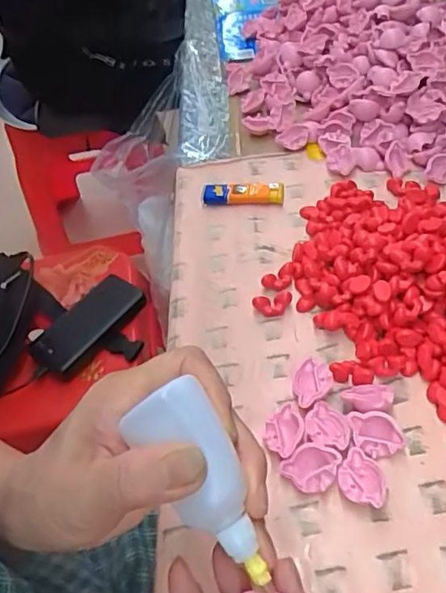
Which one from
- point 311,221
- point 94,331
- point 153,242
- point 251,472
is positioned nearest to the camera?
point 251,472

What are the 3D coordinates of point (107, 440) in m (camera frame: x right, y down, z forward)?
(-0.053, 0.066, 0.259)

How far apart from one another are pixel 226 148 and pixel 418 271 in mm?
290

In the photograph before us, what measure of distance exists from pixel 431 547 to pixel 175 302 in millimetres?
254

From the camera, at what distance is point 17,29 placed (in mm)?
1014

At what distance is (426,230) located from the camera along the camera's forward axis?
39.6cm

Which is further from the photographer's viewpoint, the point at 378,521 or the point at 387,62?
the point at 387,62

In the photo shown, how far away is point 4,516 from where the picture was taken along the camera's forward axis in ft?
0.87

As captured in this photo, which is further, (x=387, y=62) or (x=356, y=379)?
(x=387, y=62)

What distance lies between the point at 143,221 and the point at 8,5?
1.739 feet

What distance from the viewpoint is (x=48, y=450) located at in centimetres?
26.7

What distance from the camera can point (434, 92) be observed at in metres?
0.53

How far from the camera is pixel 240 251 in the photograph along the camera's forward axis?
1.567 feet

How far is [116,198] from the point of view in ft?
5.80

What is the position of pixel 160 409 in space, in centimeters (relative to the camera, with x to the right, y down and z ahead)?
(-2.7, 4.8, 23.8)

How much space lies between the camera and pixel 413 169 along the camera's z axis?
1.699ft

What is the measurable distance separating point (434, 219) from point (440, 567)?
0.23 meters

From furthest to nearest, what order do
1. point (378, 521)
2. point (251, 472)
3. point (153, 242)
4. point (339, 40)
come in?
point (153, 242) > point (339, 40) > point (378, 521) > point (251, 472)

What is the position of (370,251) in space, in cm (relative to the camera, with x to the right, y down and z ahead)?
(11.3, -3.5, 40.3)

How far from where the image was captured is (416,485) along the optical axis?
0.34 m

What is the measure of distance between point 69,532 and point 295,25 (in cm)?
65.7

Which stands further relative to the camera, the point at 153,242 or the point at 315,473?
the point at 153,242

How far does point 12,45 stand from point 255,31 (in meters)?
0.57
